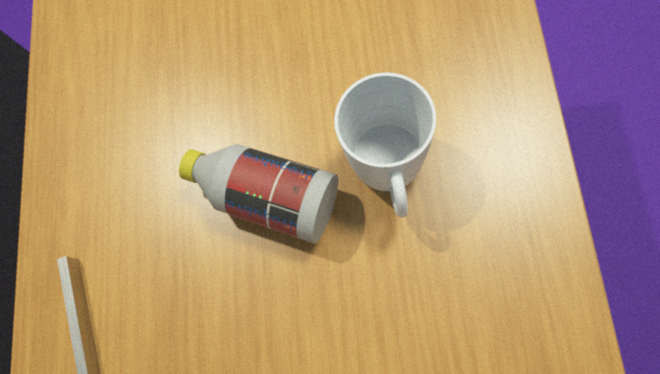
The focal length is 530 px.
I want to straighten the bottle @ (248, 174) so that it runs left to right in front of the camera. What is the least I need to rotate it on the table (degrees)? 20
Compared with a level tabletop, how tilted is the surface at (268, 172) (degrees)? 17
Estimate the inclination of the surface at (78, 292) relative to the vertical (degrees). 0
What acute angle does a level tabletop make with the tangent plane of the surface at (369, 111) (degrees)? 86
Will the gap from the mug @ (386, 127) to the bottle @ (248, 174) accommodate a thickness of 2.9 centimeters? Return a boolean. False
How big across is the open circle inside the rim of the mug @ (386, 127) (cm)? 7.6
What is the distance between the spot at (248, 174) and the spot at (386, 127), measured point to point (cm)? 14.8
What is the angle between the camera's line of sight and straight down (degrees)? 17
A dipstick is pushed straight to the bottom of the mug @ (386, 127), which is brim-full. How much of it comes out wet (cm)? 9.3
